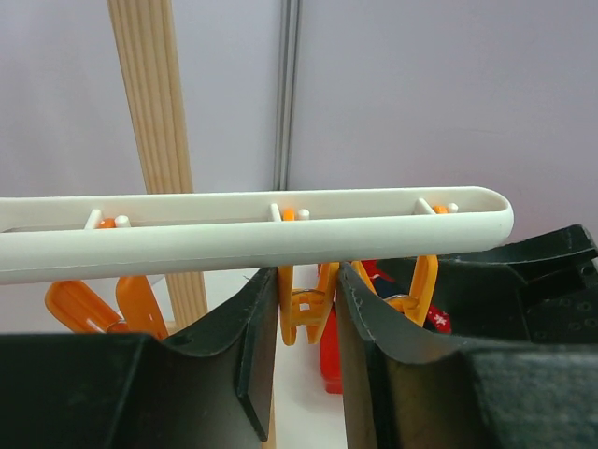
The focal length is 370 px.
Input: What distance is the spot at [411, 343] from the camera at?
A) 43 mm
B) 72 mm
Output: B)
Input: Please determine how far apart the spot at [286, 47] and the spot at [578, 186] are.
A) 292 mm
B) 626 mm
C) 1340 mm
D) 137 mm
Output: B)
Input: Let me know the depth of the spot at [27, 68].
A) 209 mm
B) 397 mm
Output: B)
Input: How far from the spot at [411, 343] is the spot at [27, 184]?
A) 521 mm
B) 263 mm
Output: A)
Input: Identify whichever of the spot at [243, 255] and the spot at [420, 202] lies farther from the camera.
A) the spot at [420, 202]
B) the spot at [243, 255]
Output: A)
